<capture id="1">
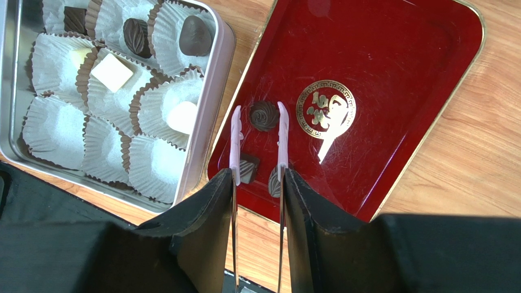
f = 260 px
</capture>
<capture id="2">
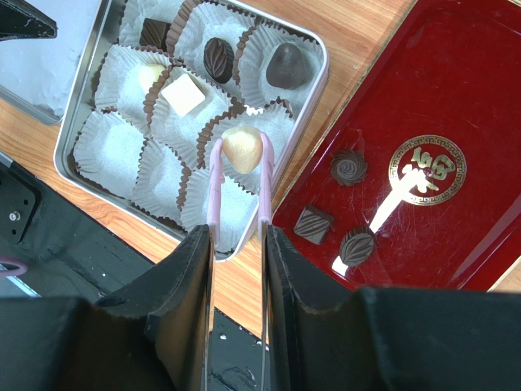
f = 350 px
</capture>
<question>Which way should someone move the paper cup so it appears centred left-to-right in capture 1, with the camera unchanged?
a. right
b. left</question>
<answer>a</answer>
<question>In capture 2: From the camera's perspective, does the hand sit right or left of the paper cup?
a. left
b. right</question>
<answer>b</answer>
